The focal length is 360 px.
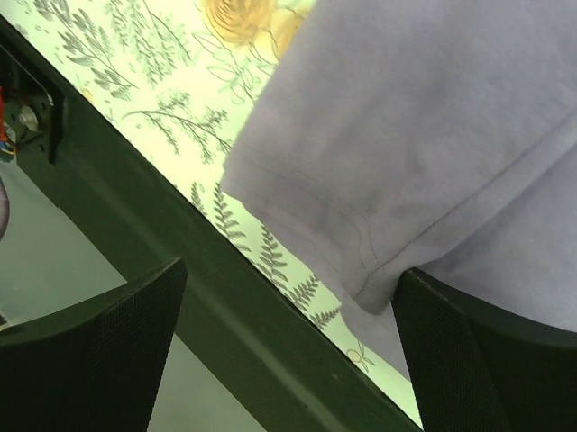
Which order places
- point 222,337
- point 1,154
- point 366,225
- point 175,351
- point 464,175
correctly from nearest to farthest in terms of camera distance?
point 464,175 → point 366,225 → point 222,337 → point 175,351 → point 1,154

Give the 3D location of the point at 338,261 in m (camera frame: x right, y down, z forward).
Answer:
(0.023, 0.019, 0.165)

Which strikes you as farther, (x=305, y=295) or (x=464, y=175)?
(x=305, y=295)

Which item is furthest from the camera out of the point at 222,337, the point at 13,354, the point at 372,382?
the point at 222,337

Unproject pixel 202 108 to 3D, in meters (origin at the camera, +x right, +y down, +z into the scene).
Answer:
(-0.046, -0.059, 0.186)

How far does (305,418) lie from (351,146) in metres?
0.195

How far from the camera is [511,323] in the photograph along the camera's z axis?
80mm

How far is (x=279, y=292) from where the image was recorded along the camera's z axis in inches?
8.19

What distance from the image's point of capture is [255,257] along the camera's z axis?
0.207 metres

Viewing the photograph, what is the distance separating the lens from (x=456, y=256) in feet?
0.448

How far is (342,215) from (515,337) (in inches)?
3.65

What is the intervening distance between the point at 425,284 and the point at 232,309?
156 mm

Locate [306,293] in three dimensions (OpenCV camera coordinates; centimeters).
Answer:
(1.0, 4.1, 19.7)

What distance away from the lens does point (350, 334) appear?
19.2cm

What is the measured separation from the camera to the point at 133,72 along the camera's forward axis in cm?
20.3

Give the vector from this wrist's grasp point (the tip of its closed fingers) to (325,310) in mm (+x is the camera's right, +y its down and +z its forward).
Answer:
(21, 31, 46)

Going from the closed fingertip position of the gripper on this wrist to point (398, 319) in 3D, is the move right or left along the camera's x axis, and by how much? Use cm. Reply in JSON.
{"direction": "right", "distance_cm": 4.3}

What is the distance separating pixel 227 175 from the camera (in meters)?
0.177

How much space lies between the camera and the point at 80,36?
21.6 centimetres

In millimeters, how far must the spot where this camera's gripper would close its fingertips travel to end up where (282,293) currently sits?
62

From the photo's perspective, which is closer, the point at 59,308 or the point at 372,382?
the point at 372,382

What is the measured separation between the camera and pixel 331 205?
0.157 m

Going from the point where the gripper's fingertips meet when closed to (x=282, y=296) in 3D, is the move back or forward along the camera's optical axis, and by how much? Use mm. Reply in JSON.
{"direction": "forward", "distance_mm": 59}

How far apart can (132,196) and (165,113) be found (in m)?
0.077

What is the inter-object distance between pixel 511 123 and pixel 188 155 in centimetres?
15.9

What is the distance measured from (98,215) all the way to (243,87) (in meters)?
0.186

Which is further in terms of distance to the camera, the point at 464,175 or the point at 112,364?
the point at 464,175
